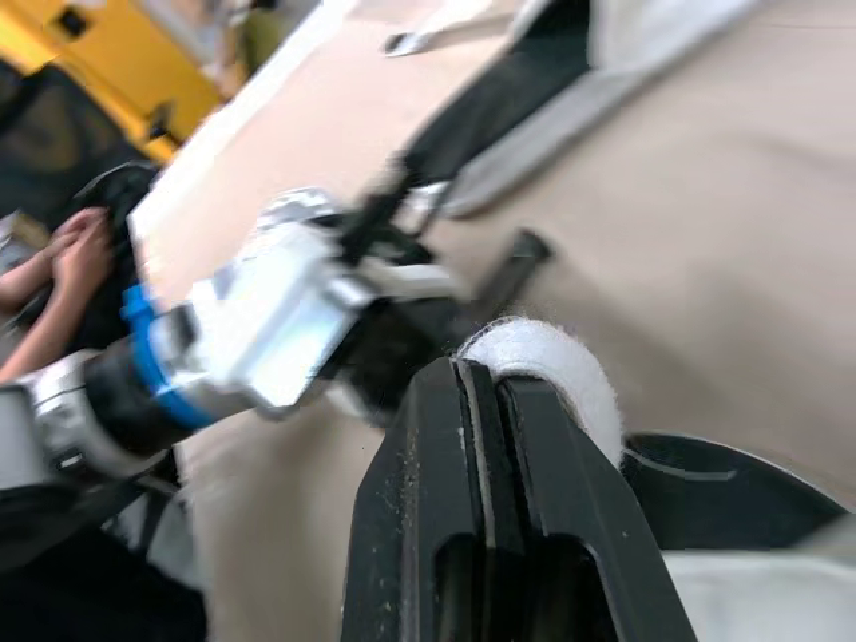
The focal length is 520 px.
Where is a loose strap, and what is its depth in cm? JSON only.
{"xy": [555, 368], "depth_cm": 9.1}
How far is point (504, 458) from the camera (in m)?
0.066
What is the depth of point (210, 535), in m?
0.288
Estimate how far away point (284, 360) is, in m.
0.157
